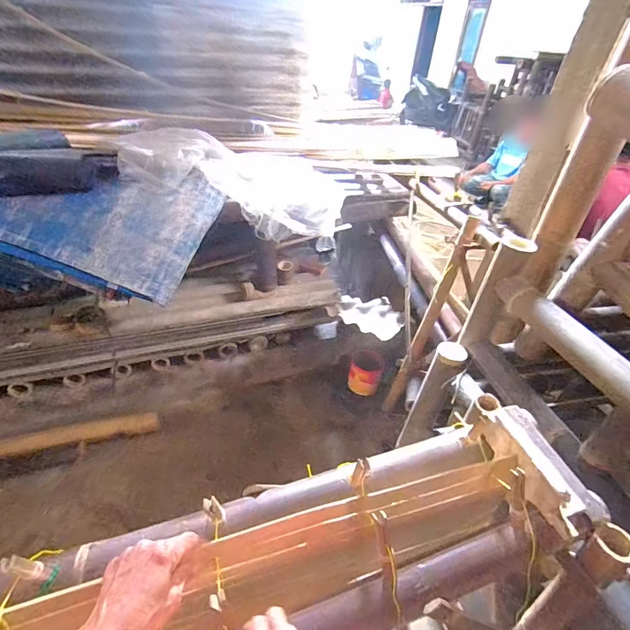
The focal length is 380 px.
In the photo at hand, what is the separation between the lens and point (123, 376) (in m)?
1.422

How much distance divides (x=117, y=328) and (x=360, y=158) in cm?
126.4

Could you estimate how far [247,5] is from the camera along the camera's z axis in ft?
5.707

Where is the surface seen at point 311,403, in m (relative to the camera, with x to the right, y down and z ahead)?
(-0.017, 0.403, 1.712)

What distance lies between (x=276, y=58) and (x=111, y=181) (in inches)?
43.66

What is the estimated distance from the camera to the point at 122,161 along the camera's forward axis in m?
1.150

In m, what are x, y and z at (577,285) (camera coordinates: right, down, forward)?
(0.586, -0.067, 0.844)

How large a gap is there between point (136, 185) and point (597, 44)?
4.487ft

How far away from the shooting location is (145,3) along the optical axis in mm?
1730

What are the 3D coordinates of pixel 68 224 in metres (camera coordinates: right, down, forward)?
(-0.686, -0.253, 1.054)

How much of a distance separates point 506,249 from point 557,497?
0.641m

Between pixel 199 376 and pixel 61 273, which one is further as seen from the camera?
pixel 199 376

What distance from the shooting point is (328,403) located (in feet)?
5.628

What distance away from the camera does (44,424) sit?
1.413 m

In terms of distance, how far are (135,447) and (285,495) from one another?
3.954 feet

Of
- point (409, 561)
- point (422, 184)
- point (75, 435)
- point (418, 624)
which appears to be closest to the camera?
point (409, 561)

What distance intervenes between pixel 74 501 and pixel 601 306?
1.803 m

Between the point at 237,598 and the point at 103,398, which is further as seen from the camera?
the point at 103,398

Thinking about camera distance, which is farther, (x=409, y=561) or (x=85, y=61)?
(x=85, y=61)

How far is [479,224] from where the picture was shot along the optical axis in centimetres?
129.4

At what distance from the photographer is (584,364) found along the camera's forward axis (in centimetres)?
76.1

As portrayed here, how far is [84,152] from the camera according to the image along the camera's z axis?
112.9 centimetres

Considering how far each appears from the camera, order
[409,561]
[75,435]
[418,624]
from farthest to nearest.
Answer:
[75,435], [418,624], [409,561]
